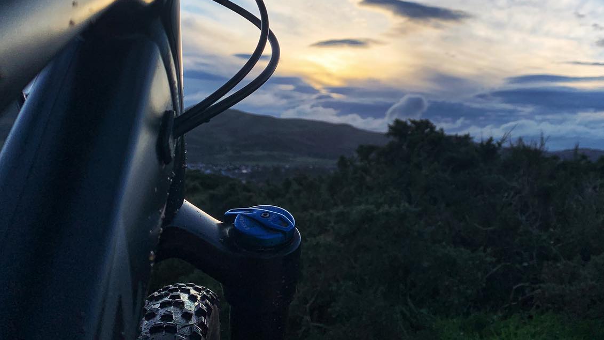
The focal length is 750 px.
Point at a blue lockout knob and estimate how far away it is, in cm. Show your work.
Position in the image: (262, 226)
Edge pixels: (225, 215), (294, 229)
Apparent span = √((294 − 225)² + (229 − 215)²) = 70 px
Actual span ≈ 3.7 cm
Depth = focal length × actual span ÷ apparent span = 750 × 3.7 ÷ 70 = 39.6 cm
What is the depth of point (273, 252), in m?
0.390
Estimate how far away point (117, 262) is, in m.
0.306
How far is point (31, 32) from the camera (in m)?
0.269
